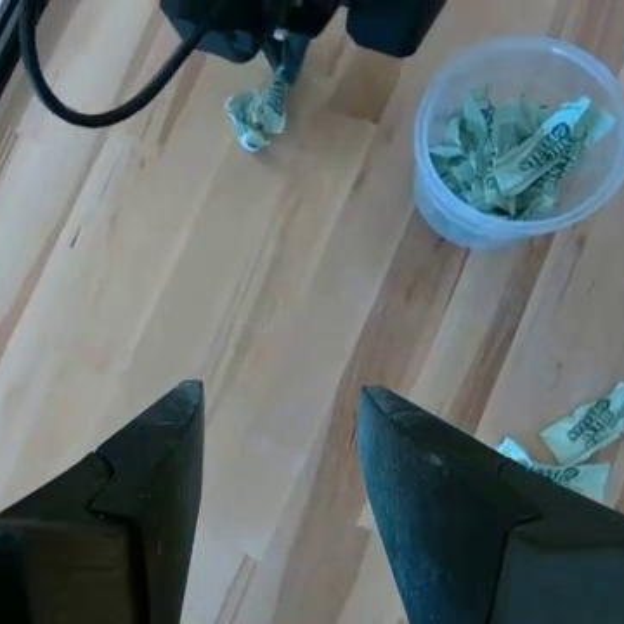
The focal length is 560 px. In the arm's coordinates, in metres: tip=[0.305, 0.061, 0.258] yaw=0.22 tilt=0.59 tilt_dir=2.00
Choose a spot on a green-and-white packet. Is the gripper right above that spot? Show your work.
Green-and-white packet: pixel (605, 418)
Where the gripper would land: (313, 436)
Error right in the image ~ 0.175 m
Error up in the image ~ 0.009 m
Image right, in the arm's axes = (cos(yaw), sin(yaw)) = (cos(0.22), sin(0.22)) = (0.976, 0.218)
Image up, in the arm's axes = (-sin(yaw), cos(yaw)) = (-0.218, 0.976)
Move = error right * image right + error up * image up = 0.175 * (0.976, 0.218) + 0.009 * (-0.218, 0.976) = (0.169, 0.047) m
Target = tip + move = (0.305, 0.061) + (0.169, 0.047) = (0.474, 0.108) m
Length of the move = sqrt(0.169**2 + 0.047**2) = 0.175 m
Lined up (within 0.02 m)? 0.175 >= 0.02, so no
